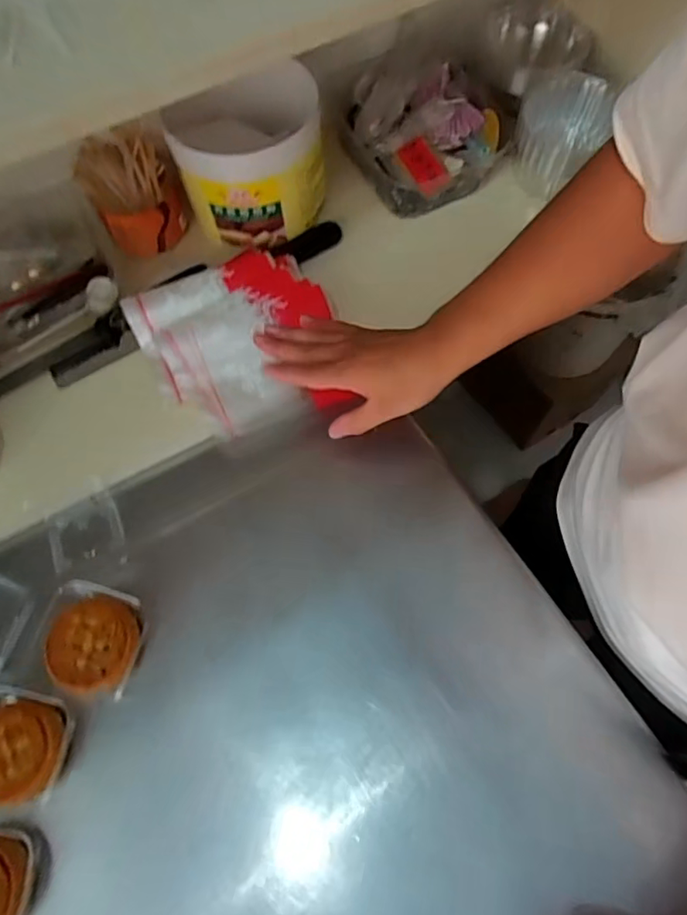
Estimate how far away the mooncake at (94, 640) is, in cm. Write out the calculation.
Edges: (88, 581), (88, 697)
Actual span ≈ 9.2 cm
Span in the image = 697 - 581 = 116 px
Focal length ≈ 540 px
Depth = focal length * actual span / span in the image = 540 * 9.2 / 116 = 42.8 cm
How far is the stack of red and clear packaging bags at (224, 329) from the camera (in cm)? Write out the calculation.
Edges: (158, 370), (329, 303)
Actual span ≈ 17.3 cm
Span in the image = sqrt((329 - 158)^2 + (370 - 303)^2) = 184 px
Depth = focal length * actual span / span in the image = 540 * 17.3 / 184 = 50.8 cm
